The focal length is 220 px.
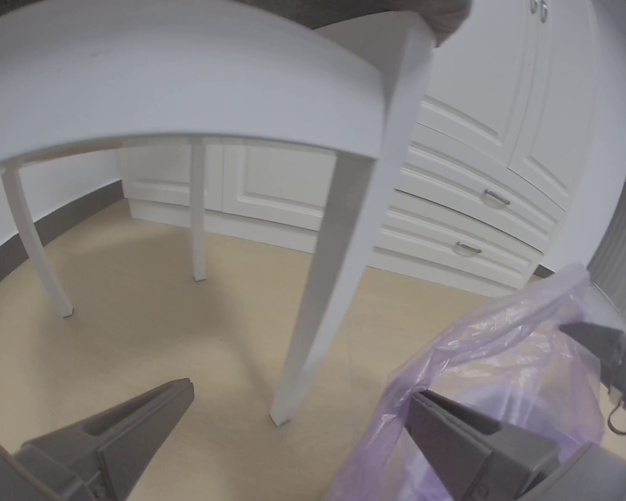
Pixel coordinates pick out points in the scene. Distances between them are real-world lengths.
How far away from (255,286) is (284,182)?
0.960 ft

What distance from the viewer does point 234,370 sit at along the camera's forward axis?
314mm

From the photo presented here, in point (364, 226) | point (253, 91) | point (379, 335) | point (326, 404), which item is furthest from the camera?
point (379, 335)

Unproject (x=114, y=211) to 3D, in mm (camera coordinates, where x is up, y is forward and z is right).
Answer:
(184, 672, -794)

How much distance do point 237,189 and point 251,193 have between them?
4.4cm

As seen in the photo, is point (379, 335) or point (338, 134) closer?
point (338, 134)

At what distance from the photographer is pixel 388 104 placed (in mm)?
82

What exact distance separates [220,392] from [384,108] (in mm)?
379

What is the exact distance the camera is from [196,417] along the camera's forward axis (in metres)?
0.23

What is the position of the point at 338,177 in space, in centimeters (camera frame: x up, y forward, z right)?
(3.7, 10.9, 1.3)

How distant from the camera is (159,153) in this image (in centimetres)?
54.1

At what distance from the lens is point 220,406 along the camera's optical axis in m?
0.26

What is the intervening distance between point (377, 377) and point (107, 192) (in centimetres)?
116.0

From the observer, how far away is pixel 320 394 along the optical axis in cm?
31.7

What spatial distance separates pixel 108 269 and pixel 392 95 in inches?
26.30

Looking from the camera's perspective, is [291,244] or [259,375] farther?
[291,244]

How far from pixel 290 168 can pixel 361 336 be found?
45.5 centimetres

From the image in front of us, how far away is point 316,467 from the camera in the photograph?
0.21m

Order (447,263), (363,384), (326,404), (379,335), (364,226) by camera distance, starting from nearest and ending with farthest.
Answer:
1. (364,226)
2. (326,404)
3. (363,384)
4. (379,335)
5. (447,263)

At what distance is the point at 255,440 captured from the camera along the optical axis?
0.746 ft

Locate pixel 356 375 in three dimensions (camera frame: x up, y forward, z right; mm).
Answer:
(-230, 365, 86)

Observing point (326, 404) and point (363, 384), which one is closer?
point (326, 404)

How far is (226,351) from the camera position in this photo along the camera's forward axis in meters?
0.34
